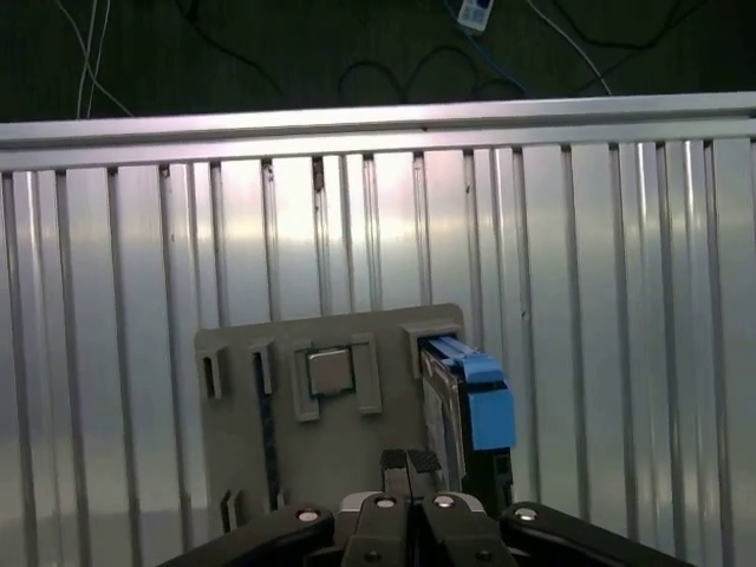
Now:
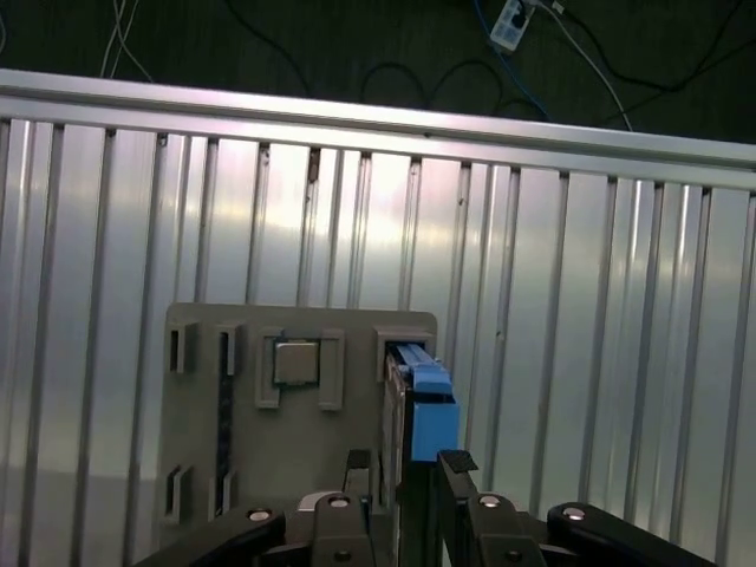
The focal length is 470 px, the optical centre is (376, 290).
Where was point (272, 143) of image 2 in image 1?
[274, 158]
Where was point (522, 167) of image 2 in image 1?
[523, 146]
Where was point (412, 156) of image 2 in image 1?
[414, 151]
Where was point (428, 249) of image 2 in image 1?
[442, 242]
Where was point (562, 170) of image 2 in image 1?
[563, 144]
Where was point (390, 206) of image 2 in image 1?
[399, 204]
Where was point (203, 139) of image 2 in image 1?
[205, 165]
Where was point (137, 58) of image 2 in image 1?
[111, 93]
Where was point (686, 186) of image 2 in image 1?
[687, 141]
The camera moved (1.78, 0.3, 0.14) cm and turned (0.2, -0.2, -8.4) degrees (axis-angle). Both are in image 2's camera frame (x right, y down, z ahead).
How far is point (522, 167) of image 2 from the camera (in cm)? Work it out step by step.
In image 1: (523, 146)
Lens distortion: small
With the camera's turn undone = (523, 146) rotated by (-0.2, 0.2, 8.4) degrees = (544, 171)
Parallax in x = 544 − 522 = 22 px
Pixels from centre = 544 − 376 = 168 px
Depth = (focal length × move right − pixels from centre × move ahead) ÷ parallax = (470 × 1.78 − 168 × 0.14) ÷ 22 = (836.6 − 23.52) ÷ 22 = 813.08 ÷ 22 = 37.0 cm
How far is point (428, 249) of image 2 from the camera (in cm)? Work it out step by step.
In image 1: (442, 242)
Lens distortion: small
With the camera's turn undone = (442, 242) rotated by (-0.2, 0.2, 8.4) degrees = (450, 254)
Parallax in x = 450 − 428 = 22 px
Pixels from centre = 450 − 376 = 74 px
Depth = (focal length × move right − pixels from centre × move ahead) ÷ parallax = (470 × 1.78 − 74 × 0.14) ÷ 22 = (836.6 − 10.36) ÷ 22 = 826.24 ÷ 22 = 37.6 cm
